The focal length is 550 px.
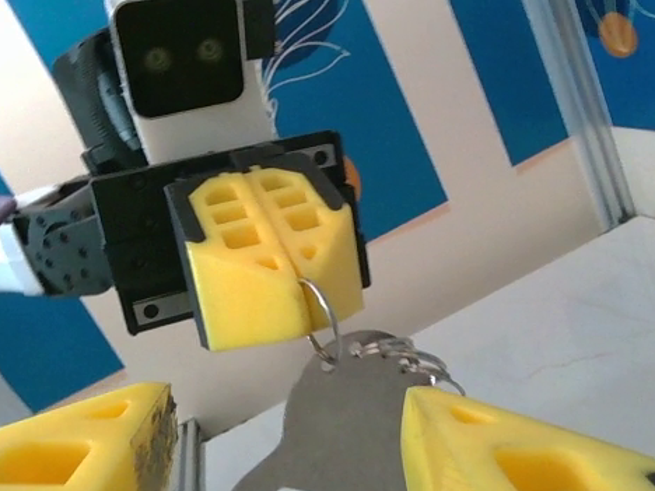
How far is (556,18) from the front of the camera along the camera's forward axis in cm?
75.9

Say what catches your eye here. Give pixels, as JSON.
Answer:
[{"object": "keyring", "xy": [329, 430]}]

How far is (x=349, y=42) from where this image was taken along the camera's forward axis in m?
0.736

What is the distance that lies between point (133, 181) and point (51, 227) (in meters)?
0.131

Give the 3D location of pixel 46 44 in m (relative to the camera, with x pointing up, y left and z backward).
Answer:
(0.255, 0.356, -0.654)

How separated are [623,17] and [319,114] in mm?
392

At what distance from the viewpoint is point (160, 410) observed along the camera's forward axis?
0.085 metres

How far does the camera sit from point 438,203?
32.57 inches

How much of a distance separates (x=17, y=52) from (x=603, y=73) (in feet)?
2.554

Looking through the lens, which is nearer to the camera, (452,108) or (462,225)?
(452,108)

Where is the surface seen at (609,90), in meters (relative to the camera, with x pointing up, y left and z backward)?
(0.215, -0.388, -0.777)

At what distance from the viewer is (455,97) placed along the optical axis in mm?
788

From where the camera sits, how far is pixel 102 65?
0.242 m

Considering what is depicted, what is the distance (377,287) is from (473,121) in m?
0.282

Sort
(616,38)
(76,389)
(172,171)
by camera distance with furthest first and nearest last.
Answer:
(76,389) > (616,38) > (172,171)

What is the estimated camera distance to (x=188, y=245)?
0.150 meters

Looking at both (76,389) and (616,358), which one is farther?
(76,389)

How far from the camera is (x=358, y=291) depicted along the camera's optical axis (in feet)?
0.543
